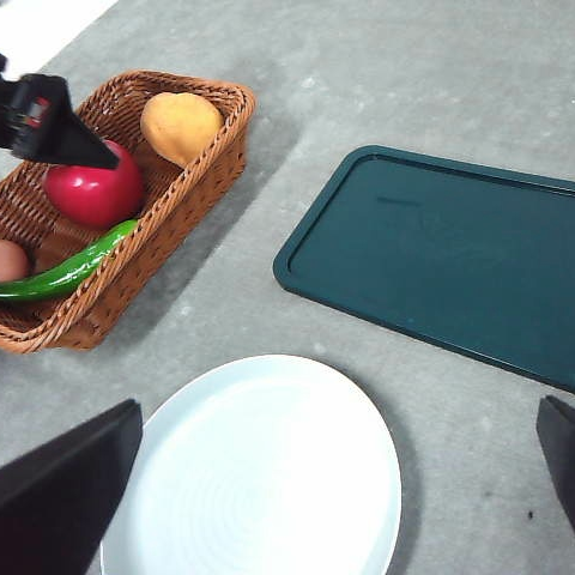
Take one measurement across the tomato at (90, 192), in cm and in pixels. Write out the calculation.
Real span ~ 7.9 cm
Opposite edges: (57, 209), (140, 168)
Span in pixels = sqrt((140 - 57)**2 + (209 - 168)**2) = 93 px
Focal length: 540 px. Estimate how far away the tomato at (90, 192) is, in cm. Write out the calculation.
Distance from the camera = focal length * real span / span in pixels = 540 * 7.9 / 93 = 45.9 cm
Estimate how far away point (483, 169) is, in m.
0.440
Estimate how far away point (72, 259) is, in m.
0.451
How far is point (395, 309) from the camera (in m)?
0.386
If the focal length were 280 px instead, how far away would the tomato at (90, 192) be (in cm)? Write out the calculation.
Distance from the camera = focal length * real span / span in pixels = 280 * 7.9 / 93 = 23.8 cm
